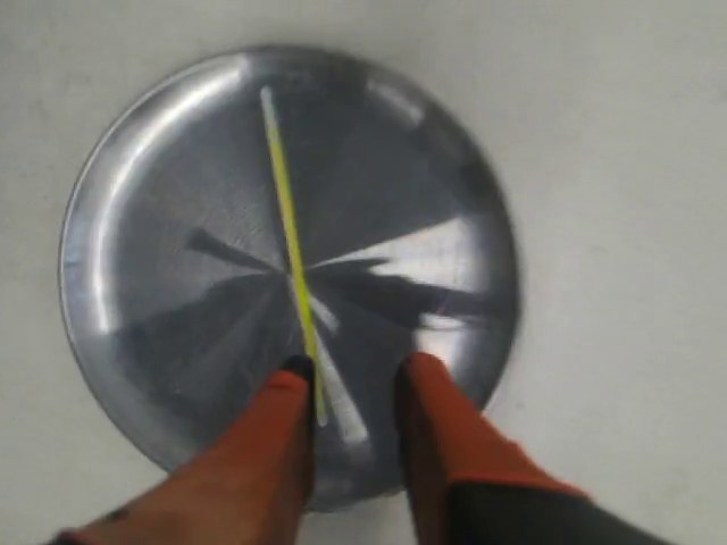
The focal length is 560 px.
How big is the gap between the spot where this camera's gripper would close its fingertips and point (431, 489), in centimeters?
3.1

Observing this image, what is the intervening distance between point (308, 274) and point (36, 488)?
0.205m

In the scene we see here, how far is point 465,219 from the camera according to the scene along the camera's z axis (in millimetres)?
305

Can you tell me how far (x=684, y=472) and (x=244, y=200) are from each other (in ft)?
0.900

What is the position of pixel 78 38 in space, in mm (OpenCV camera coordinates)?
(-171, -128, 343)

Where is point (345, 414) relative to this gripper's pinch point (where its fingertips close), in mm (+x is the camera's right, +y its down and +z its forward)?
(-8, 60, 192)

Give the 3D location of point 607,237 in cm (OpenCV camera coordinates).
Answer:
(13.2, -0.6, 30.1)

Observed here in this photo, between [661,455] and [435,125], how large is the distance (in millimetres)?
210

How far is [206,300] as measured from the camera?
0.321 m

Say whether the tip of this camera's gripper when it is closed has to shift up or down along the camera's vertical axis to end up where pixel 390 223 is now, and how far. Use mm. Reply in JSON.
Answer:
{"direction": "up", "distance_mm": 46}

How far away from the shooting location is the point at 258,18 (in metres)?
0.333

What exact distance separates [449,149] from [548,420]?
0.509ft

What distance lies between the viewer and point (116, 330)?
1.067 ft

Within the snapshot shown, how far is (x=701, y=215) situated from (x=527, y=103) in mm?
108

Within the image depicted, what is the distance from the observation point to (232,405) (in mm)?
317

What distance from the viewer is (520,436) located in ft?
0.984

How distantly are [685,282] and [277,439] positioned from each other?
27.9 centimetres

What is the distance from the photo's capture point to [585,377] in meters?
0.297

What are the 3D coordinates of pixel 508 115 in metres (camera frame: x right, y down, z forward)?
(0.082, -0.075, 0.313)

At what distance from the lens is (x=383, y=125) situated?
307 mm

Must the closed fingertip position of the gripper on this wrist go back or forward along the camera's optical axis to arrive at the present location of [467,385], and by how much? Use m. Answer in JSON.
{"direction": "forward", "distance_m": 0.182}

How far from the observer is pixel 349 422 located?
31.2cm
